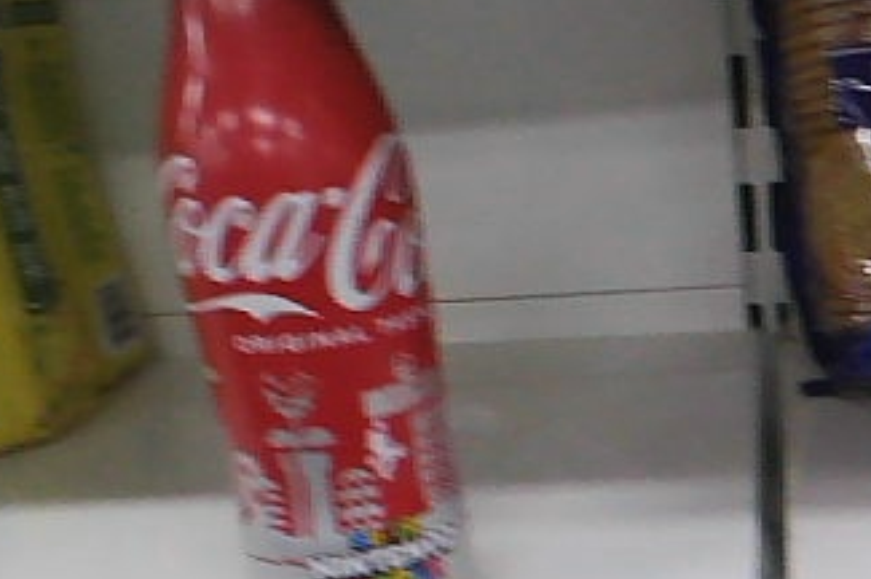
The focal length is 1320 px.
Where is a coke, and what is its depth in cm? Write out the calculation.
Location: (290, 197)
Edges: (185, 288), (421, 237)
Apparent size = sqrt((421 - 185)^2 + (288 - 237)^2) = 241 px
Physical size ≈ 5.0 cm
Depth = focal length * physical size / apparent size = 1320 * 5.0 / 241 = 27.4 cm
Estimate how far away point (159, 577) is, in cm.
36.6
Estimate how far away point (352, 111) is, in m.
0.266
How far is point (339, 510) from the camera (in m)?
0.283
